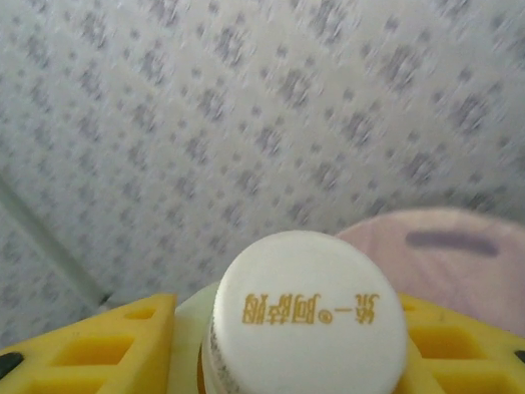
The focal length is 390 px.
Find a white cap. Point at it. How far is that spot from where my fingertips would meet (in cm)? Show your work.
Where the fingertips would meet: pixel (267, 310), depth ~ 9.3 cm
White cap: pixel (307, 326), depth ~ 5.8 cm
Ahead = object depth - fingertip depth = 5.8 - 9.3 = -3.5 cm
Right of the fingertips ~ 0.6 cm
Down from the fingertips ~ -1.1 cm
Total distance = sqrt(ahead**2 + right**2 + down**2) = sqrt((-3.5)**2 + 0.6**2 + (-1.1)**2) = 3.7 cm
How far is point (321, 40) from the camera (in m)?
0.406
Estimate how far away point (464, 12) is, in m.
0.347
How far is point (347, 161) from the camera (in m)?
0.488
